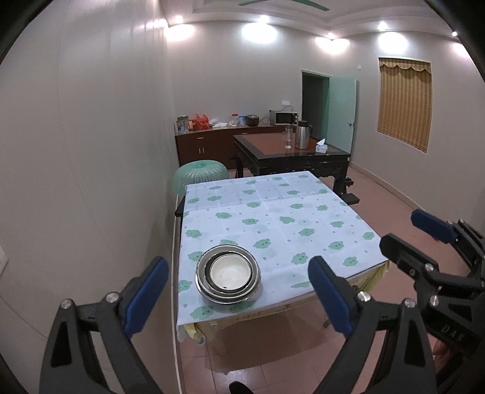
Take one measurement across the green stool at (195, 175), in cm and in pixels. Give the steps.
Actual size ~ 53.5 cm
Edges: (172, 184), (223, 165)
Size in the image = sqrt((223 - 172)**2 + (184 - 165)**2) = 54 px
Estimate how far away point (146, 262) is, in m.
0.878
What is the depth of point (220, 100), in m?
2.999
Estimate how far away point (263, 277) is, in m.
0.539
